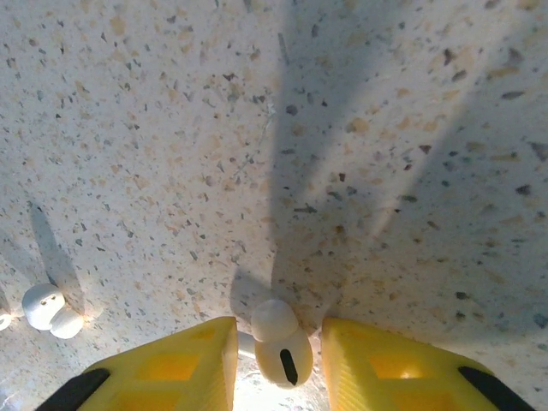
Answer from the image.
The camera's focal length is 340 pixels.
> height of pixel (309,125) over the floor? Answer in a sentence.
It's 0 cm up.
